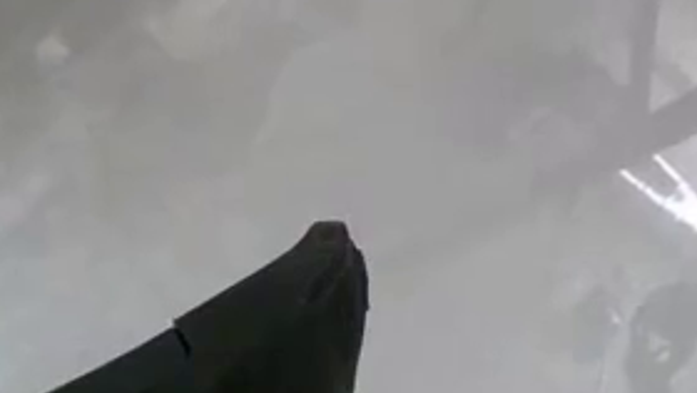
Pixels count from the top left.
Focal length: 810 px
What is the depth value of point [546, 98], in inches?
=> 17.6 in.
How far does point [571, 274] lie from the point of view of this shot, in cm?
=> 40.8 cm.
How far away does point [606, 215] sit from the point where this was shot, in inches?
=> 17.3 in.
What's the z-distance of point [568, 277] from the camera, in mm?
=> 406 mm.
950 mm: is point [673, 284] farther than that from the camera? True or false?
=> False.
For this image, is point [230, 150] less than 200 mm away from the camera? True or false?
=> False.
